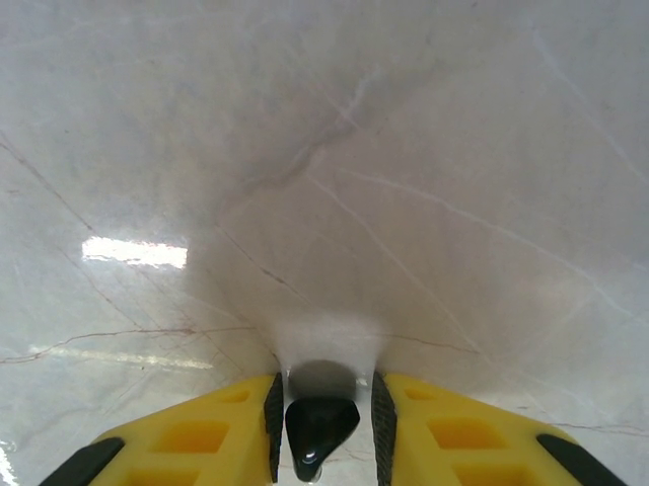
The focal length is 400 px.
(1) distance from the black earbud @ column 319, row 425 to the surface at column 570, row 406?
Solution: Roughly 2.4 inches.
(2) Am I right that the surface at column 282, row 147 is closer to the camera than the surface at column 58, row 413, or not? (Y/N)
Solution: Y.
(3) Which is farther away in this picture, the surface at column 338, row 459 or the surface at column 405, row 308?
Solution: The surface at column 338, row 459, I'd say.
